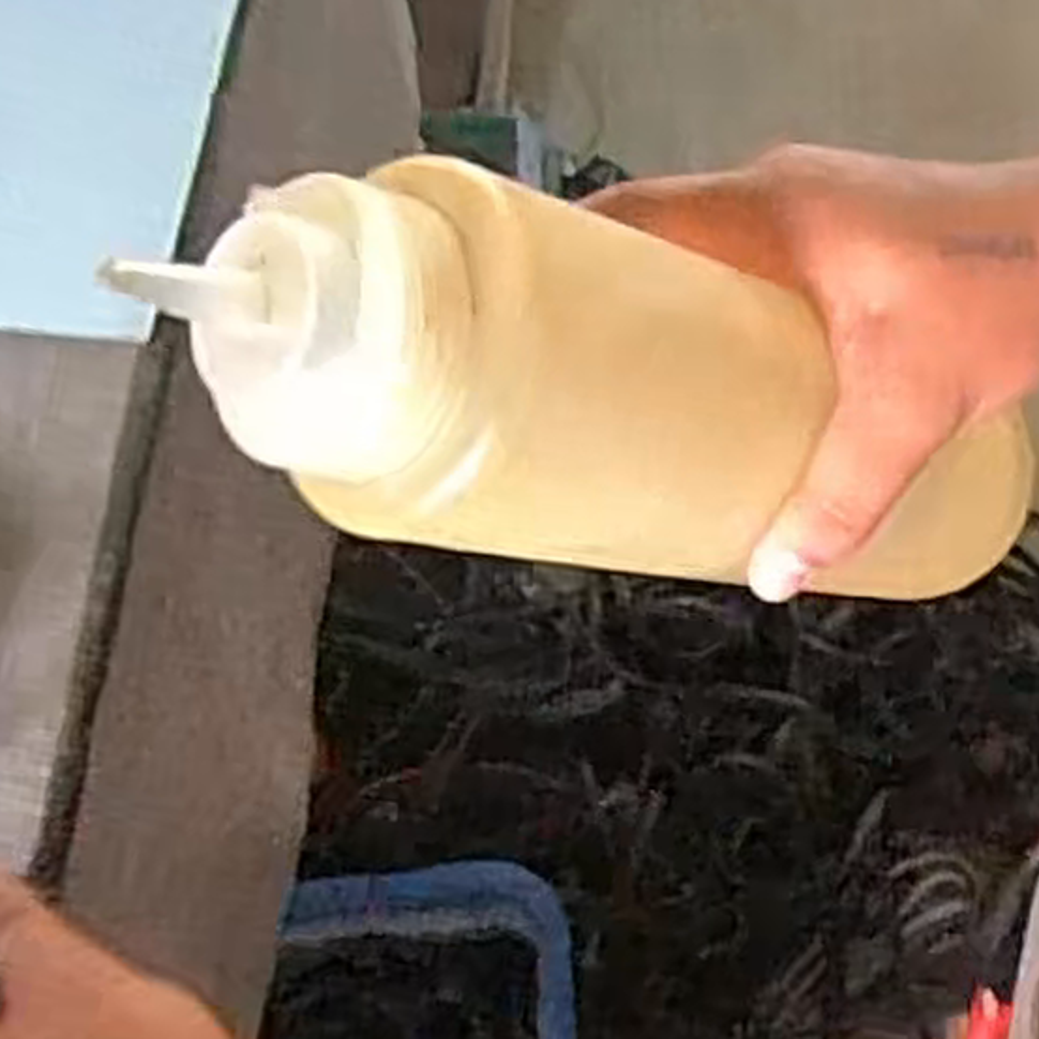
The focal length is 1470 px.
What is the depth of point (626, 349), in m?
0.321
